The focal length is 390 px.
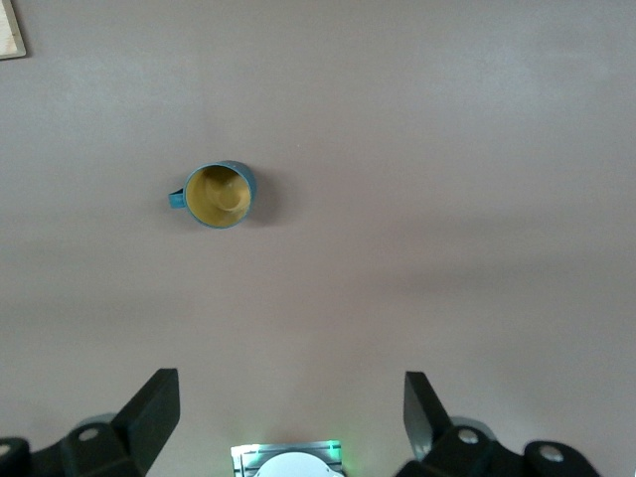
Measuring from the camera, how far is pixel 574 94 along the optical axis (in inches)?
21.64

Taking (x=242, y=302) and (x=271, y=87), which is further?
(x=242, y=302)

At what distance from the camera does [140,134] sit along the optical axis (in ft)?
1.77

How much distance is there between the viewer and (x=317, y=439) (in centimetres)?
69.0

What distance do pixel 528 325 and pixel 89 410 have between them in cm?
76.2

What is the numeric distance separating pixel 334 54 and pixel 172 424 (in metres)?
0.50

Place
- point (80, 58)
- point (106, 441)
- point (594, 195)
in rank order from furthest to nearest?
point (594, 195) → point (80, 58) → point (106, 441)

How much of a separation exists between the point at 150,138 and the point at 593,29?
0.64 m

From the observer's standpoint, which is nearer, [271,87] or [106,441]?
[106,441]

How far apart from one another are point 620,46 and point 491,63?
18.3cm

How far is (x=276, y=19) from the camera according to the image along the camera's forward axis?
0.51 metres

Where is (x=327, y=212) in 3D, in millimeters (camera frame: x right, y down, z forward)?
(10, -42, 580)

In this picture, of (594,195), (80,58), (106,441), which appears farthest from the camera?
(594,195)

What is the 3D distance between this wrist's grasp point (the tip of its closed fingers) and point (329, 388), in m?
0.54

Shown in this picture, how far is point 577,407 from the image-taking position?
69.7cm

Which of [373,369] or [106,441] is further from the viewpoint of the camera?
[373,369]

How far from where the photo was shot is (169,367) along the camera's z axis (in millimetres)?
637

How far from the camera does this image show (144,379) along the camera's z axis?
25.26 inches

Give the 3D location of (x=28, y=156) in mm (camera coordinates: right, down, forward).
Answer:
(-414, -118, 539)

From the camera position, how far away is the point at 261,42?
513 mm

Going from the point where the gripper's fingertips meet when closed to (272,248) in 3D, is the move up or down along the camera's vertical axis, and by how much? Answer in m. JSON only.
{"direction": "up", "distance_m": 0.046}

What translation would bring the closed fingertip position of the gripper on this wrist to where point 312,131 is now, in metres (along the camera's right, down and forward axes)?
(-0.001, -0.214, 0.384)

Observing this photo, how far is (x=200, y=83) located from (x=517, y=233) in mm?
522

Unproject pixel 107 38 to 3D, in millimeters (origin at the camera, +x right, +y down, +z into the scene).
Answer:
(-282, -267, 504)

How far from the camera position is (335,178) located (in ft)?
1.86

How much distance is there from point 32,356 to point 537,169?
852 mm

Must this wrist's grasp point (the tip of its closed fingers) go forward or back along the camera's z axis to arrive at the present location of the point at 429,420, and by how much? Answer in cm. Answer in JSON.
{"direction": "back", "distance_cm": 5.0}
